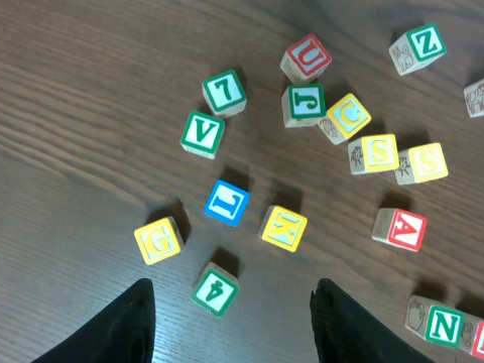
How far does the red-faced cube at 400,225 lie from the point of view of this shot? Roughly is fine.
~0.27 m
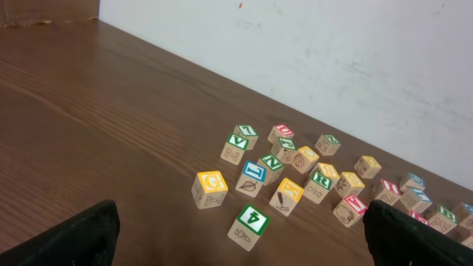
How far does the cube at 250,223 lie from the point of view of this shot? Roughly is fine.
~0.26 m
